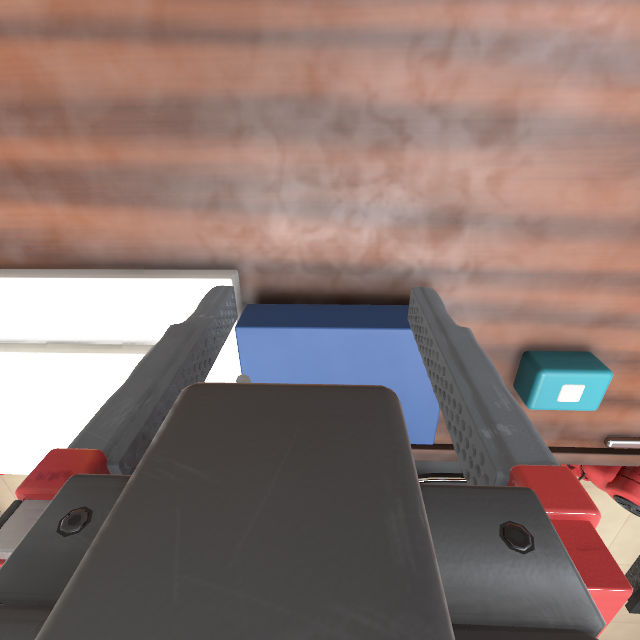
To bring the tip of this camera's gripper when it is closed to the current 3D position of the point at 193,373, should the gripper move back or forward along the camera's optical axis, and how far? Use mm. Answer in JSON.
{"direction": "back", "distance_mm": 49}

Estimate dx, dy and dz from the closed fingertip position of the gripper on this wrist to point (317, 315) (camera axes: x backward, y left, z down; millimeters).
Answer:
(-141, 3, 4)

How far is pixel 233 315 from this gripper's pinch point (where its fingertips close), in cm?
4.1

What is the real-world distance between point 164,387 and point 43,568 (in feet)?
0.18

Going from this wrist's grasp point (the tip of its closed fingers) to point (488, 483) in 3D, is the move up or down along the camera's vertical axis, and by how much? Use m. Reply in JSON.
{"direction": "down", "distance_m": 0.044}

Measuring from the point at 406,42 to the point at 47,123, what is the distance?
0.29 meters

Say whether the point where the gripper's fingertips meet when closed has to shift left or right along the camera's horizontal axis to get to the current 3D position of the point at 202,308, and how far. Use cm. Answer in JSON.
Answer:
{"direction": "left", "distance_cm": 4.8}

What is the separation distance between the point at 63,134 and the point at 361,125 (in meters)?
0.24

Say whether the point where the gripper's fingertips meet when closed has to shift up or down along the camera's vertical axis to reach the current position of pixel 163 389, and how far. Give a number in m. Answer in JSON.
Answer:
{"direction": "down", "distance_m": 0.028}

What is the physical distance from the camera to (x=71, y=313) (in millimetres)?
344

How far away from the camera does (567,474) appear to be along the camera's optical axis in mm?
72

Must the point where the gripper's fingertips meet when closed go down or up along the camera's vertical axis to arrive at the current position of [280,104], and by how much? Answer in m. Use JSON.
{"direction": "up", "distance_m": 0.158}

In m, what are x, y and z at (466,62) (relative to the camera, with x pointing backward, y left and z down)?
(-0.258, -0.106, -0.186)

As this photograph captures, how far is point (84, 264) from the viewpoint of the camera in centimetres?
34.7

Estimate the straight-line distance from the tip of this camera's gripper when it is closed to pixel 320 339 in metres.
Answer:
0.13

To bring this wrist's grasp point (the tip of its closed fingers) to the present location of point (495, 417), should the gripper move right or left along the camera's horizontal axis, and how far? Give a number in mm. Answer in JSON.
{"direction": "right", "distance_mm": 42}

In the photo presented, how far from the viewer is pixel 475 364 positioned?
108mm

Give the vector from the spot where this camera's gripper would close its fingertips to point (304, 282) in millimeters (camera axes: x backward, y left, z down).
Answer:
(-177, 16, -28)

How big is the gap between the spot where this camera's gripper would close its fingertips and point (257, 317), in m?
0.15

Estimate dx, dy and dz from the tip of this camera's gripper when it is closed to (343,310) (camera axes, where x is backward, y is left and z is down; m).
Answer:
(-0.149, -0.020, 0.000)
